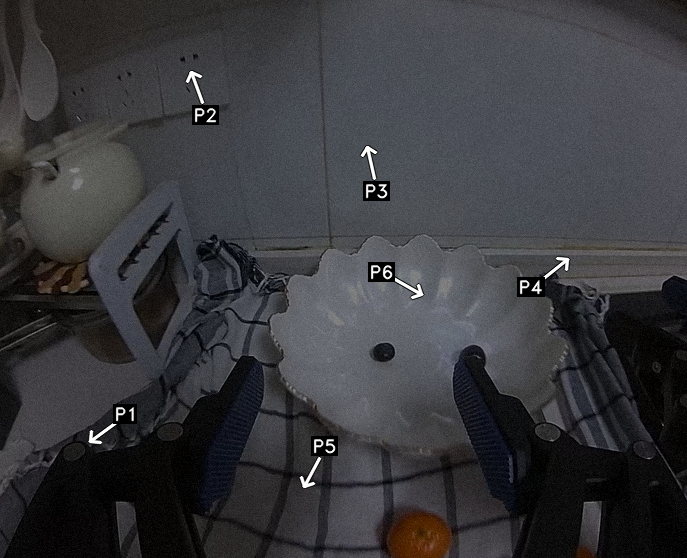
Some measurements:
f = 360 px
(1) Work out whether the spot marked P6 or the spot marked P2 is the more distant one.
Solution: The spot marked P6.
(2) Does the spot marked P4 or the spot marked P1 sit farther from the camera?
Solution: The spot marked P4.
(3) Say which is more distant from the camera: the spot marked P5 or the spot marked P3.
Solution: The spot marked P3.
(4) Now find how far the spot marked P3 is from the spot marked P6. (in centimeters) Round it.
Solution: 19 cm.
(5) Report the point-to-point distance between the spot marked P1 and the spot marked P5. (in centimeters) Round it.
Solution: 23 cm.
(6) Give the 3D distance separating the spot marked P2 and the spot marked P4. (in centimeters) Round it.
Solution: 57 cm.
